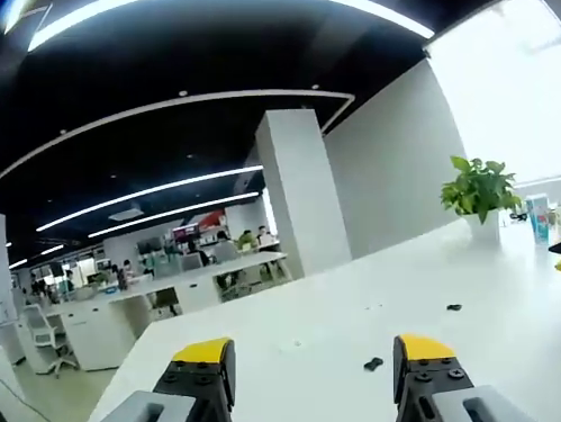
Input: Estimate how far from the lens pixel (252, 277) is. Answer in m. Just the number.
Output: 4.26
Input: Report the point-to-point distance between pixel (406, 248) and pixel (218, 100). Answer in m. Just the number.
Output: 2.47
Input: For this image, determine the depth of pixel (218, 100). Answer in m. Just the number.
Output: 2.51
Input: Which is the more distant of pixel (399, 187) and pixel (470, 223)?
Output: pixel (399, 187)
